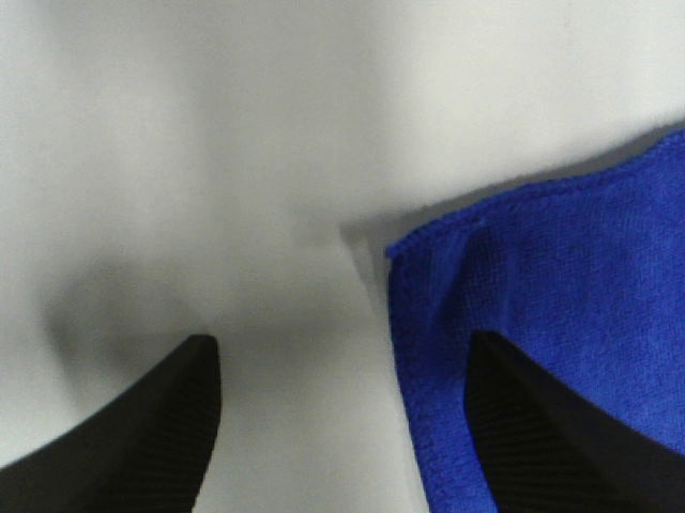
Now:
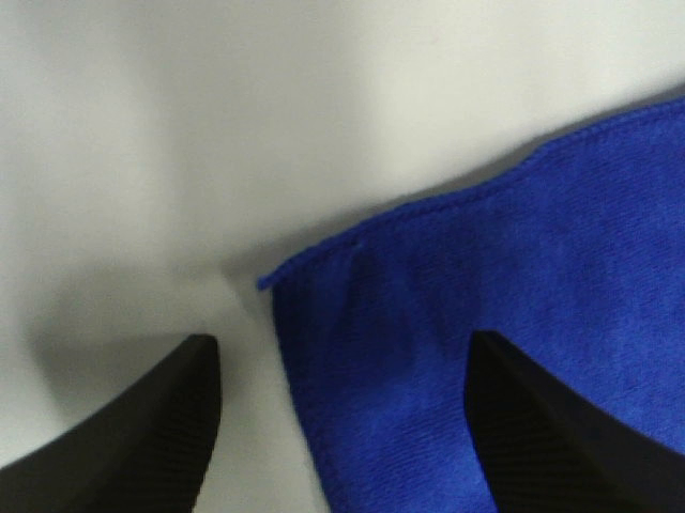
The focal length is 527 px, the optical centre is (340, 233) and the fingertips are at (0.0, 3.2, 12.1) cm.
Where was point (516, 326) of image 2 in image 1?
[617, 317]
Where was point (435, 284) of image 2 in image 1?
[544, 268]
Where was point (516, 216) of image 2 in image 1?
[633, 206]
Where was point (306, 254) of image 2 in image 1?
[431, 227]
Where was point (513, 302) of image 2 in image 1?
[617, 292]
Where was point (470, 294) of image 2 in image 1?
[577, 281]
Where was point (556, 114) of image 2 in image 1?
[680, 107]
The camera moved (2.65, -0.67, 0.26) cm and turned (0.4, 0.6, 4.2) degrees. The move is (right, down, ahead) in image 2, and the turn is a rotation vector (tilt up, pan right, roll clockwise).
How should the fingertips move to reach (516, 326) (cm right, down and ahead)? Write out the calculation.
Same point in image 1: (617, 317)
Lens distortion: small
Corrected for the turn = (617, 317) rotated by (-0.4, -0.6, -4.2) degrees = (616, 300)
Parallax in x = 616 - 516 = 100 px
Pixels from centre = 616 - 340 = 276 px
Depth = (focal length * move right - pixels from centre * move ahead) / parallax = (527 * 2.65 - 276 * 0.26) / 100 = (1396.55 - 71.76) / 100 = 1324.79 / 100 = 13.2 cm
Right of the camera = (x - centre x) * depth / focal length = (516 - 340) * 13.2 / 527 = 4.4 cm
Down from the camera = (y - centre y) * depth / focal length = (326 - 233) * 13.2 / 527 = 2.3 cm
From the fingertips = (right, down, depth) - fingertips = (4.4, 2.3, 13.2) - (0.0, 3.2, 12.1) = (4.4, -0.9, 1.1) cm
If I closed now, would that point be between the fingertips? maybe
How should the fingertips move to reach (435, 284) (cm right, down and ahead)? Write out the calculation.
Same point in image 1: (544, 268)
Lens distortion: small
Corrected for the turn = (544, 268) rotated by (-0.4, -0.6, -4.2) degrees = (540, 257)
Parallax in x = 540 - 435 = 105 px
Pixels from centre = 540 - 340 = 200 px
Depth = (focal length * move right - pixels from centre * move ahead) / parallax = (527 * 2.65 - 200 * 0.26) / 105 = (1396.55 - 52) / 105 = 1344.55 / 105 = 12.8 cm
Right of the camera = (x - centre x) * depth / focal length = (435 - 340) * 12.8 / 527 = 2.3 cm
Down from the camera = (y - centre y) * depth / focal length = (284 - 233) * 12.8 / 527 = 1.2 cm
From the fingertips = (right, down, depth) - fingertips = (2.3, 1.2, 12.8) - (0.0, 3.2, 12.1) = (2.3, -2.0, 0.7) cm
If I closed now, would that point be between the fingertips? maybe
